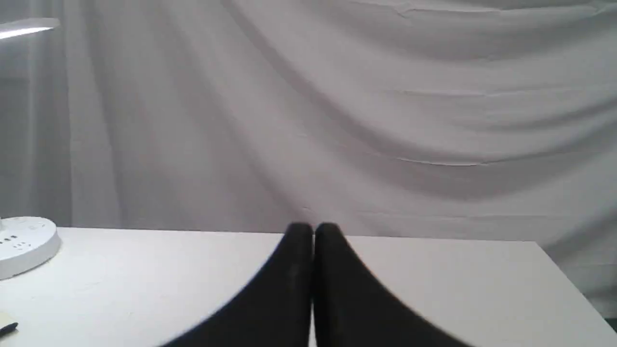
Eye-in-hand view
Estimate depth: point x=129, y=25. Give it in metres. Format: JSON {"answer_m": 1.24}
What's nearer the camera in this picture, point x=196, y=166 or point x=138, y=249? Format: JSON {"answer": "point x=138, y=249"}
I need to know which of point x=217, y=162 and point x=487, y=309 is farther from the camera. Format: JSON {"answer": "point x=217, y=162"}
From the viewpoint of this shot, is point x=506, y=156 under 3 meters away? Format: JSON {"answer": true}
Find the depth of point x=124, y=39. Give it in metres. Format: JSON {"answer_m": 1.26}
